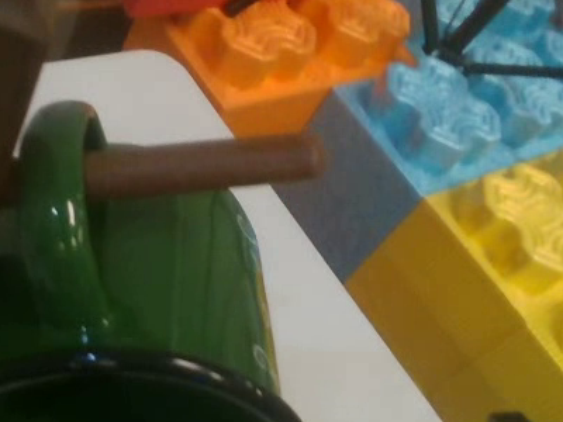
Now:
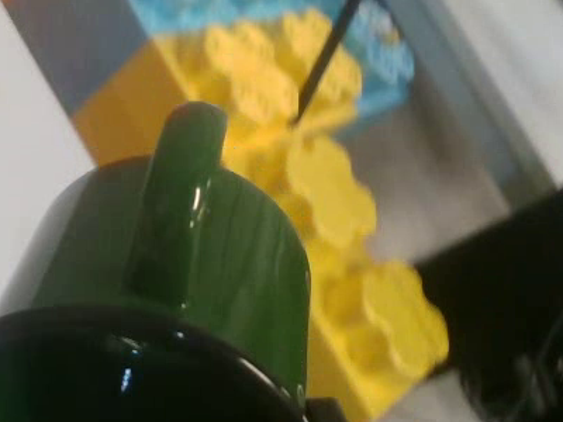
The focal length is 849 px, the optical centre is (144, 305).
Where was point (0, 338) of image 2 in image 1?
moved
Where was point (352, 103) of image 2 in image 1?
out of view
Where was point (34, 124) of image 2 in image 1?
[329, 322]
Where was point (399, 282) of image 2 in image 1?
out of view
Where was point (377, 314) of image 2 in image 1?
out of view
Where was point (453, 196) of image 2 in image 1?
out of view
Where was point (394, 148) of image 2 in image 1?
out of view
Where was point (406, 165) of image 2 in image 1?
out of view
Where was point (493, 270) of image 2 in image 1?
out of view
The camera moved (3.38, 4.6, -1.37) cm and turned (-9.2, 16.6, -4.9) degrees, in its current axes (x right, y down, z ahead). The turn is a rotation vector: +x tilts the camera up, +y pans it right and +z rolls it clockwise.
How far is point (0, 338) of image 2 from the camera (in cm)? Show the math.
Same point in image 1: it moved, so can't triangulate
Estimated depth ≈ 15.4 cm
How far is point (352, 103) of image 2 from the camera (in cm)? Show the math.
Same point in image 1: out of view, so can't triangulate
Estimated depth ≈ 109.2 cm
